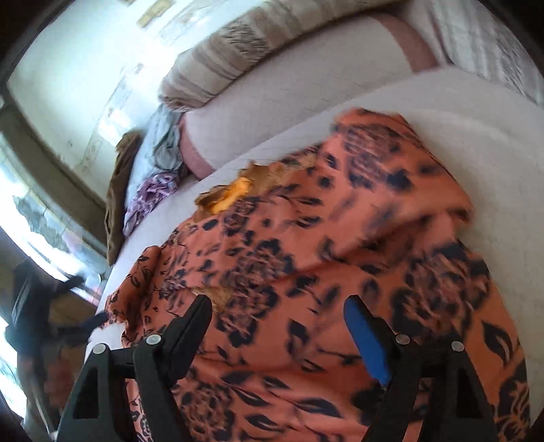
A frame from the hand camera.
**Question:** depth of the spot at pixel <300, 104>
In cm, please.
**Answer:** approx. 42.1 centimeters

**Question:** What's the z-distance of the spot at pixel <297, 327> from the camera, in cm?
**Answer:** approx. 14.7 centimeters

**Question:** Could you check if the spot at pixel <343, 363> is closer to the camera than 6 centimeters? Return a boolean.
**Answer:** false

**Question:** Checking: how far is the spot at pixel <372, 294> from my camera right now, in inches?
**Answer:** approx. 5.1 inches

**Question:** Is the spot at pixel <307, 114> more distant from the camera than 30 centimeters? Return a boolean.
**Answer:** true

